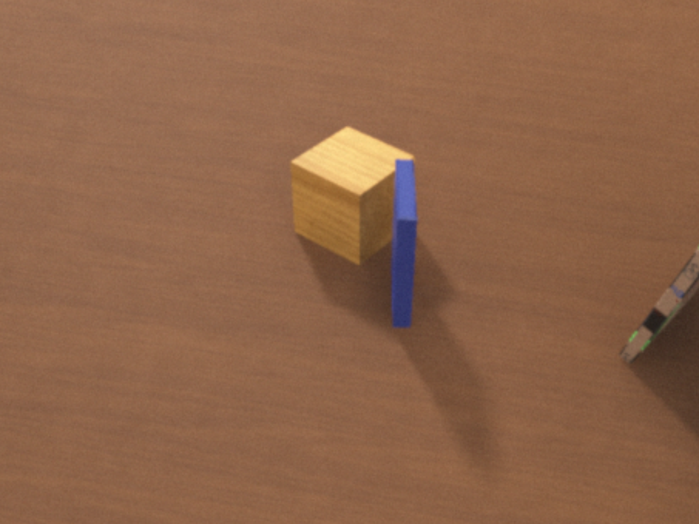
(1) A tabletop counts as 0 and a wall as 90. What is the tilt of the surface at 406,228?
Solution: Roughly 90°
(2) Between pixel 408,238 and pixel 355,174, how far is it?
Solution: Roughly 2.1 inches
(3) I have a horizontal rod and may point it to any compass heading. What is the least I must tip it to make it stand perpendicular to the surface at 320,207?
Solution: Roughly 0°
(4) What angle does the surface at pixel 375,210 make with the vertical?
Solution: Roughly 0°
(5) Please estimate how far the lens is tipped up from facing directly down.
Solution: Roughly 50°
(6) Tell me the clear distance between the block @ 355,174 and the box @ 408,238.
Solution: Roughly 0.4 inches
